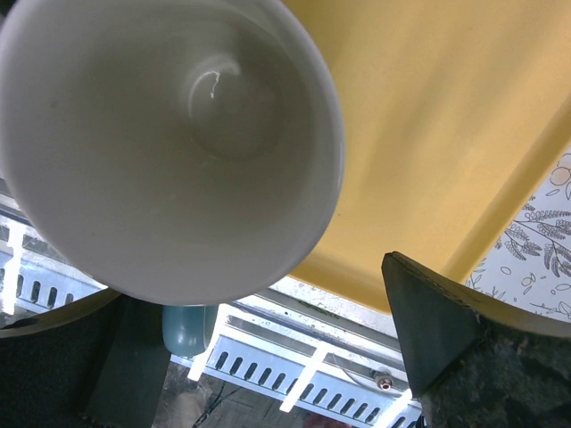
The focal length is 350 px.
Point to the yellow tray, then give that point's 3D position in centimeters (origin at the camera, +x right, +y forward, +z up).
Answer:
(428, 107), at (6.9, 17.1, 5.4)

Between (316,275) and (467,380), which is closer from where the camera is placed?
(467,380)

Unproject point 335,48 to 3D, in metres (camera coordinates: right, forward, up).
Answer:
(0.022, 0.162, 0.079)

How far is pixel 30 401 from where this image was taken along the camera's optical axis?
63mm

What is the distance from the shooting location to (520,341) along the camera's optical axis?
0.064 m

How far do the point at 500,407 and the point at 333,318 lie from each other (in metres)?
0.159

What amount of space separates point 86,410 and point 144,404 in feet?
0.104

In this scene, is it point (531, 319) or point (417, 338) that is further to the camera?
point (417, 338)

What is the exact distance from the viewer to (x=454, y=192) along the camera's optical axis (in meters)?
0.187

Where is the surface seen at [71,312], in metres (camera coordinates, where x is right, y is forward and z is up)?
(-0.053, 0.085, -0.023)

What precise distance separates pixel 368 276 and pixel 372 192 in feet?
0.177

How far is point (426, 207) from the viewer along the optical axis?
191 mm

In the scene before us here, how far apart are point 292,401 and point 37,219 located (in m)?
0.237

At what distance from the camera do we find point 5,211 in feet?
0.669

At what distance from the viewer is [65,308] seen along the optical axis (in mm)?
86

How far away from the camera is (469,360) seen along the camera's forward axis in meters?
0.083

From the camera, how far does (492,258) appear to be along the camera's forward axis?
0.207 metres

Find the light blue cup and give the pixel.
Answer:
[161, 134]

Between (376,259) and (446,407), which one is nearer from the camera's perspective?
(446,407)
